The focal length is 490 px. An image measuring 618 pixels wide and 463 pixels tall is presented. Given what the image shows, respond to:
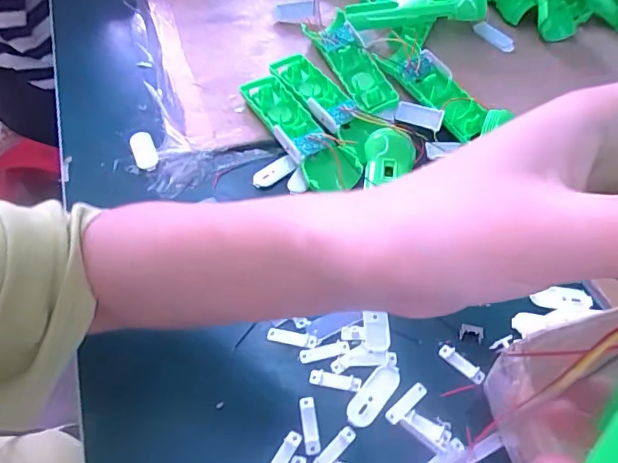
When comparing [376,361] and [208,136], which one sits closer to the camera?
[376,361]

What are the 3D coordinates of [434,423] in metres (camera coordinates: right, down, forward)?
(0.088, 0.134, 0.332)

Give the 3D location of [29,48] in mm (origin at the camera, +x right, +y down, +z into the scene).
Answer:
(-408, -271, 765)

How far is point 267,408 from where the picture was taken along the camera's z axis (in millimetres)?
346

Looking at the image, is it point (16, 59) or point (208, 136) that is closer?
point (208, 136)

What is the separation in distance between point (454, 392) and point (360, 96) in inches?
12.56

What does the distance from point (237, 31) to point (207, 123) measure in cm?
17.0

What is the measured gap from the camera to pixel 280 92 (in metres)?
0.513

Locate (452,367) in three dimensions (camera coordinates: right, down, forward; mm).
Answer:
(109, 102, 358)

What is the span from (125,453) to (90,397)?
0.147 feet

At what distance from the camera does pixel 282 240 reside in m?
0.177

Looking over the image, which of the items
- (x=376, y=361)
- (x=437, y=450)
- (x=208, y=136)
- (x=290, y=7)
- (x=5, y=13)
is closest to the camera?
(x=437, y=450)

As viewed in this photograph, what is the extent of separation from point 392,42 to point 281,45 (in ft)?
0.429

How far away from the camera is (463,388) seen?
1.138ft

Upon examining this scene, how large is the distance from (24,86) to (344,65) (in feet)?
1.759

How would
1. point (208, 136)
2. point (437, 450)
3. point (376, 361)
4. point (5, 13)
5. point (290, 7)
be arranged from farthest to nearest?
1. point (5, 13)
2. point (290, 7)
3. point (208, 136)
4. point (376, 361)
5. point (437, 450)

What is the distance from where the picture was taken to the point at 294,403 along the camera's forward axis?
0.346 meters

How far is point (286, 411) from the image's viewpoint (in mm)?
343

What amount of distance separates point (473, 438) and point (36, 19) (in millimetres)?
802

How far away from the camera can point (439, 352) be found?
36.5 centimetres

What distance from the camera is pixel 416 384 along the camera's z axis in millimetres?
348

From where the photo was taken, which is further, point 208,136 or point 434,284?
point 208,136

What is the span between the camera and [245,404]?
1.146 feet
